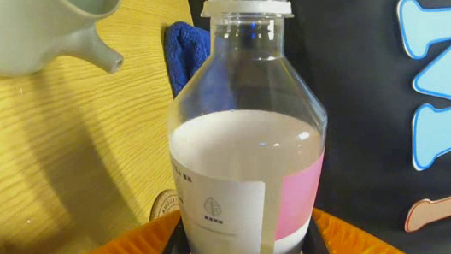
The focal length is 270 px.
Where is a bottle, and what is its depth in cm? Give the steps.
Pixel: (247, 114)
Opposite edges: (169, 137), (325, 137)
Span in the image = 325 - 169 = 156 px
Physical span ≈ 4.9 cm
Depth = focal length × physical span / span in the image = 270 × 4.9 / 156 = 8.5 cm
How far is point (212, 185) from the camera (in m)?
0.074
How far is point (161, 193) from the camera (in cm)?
25.5
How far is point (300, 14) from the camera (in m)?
0.393
